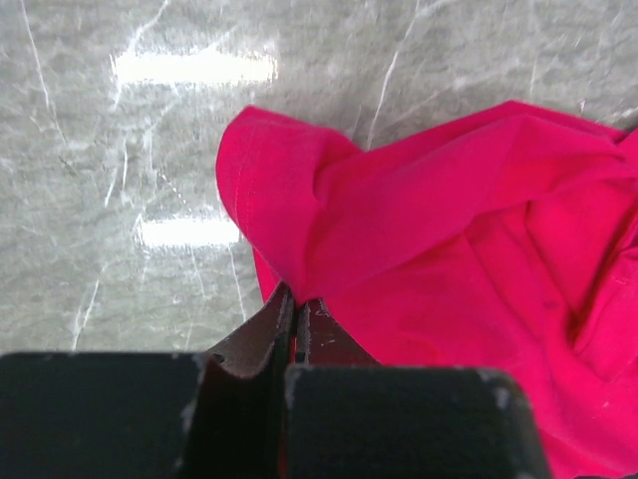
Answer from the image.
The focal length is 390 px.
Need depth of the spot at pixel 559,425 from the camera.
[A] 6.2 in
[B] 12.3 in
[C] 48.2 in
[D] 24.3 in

[B]

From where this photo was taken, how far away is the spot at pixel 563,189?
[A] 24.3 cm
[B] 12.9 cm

[A]

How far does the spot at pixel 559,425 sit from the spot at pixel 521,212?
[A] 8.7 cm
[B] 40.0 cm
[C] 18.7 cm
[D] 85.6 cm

[C]

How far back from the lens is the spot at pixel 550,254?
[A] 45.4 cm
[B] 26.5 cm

[B]

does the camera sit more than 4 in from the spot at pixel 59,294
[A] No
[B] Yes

[B]

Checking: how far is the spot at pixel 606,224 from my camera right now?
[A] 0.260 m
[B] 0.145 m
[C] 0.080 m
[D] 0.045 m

[A]

